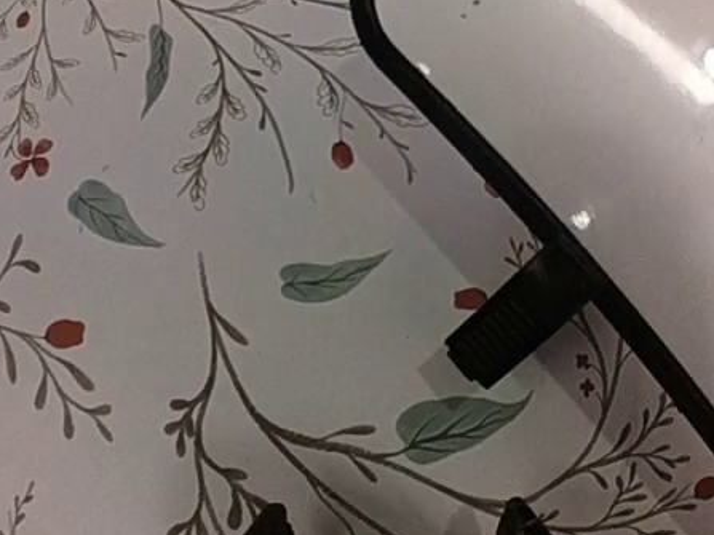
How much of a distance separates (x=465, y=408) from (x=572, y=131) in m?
0.065

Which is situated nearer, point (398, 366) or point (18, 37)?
point (398, 366)

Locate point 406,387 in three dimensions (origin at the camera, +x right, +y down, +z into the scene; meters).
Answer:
(0.011, 0.027, 0.121)

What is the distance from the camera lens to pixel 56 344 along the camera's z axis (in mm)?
120

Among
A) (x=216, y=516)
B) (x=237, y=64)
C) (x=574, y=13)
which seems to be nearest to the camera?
(x=574, y=13)

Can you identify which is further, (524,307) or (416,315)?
(416,315)

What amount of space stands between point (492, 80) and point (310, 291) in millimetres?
62

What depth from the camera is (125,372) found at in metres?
0.119

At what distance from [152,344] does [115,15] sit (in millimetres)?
110

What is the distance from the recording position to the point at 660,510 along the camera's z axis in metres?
0.111

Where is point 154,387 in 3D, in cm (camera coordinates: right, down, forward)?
(-4.7, 2.8, 11.8)

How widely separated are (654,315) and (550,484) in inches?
1.89

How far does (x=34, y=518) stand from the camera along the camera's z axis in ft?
0.349

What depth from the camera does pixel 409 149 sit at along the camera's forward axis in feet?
0.461

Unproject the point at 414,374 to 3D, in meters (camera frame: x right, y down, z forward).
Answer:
(0.013, 0.024, 0.122)

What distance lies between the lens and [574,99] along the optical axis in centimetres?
9.3

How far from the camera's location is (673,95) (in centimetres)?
8.3

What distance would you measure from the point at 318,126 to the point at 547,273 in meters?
0.074

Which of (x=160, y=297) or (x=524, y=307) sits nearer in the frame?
(x=524, y=307)

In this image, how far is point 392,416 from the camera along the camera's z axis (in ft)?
0.389

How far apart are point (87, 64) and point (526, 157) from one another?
5.23 inches

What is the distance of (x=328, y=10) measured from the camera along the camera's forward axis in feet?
0.511

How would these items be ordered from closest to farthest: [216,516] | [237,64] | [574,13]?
[574,13] → [216,516] → [237,64]
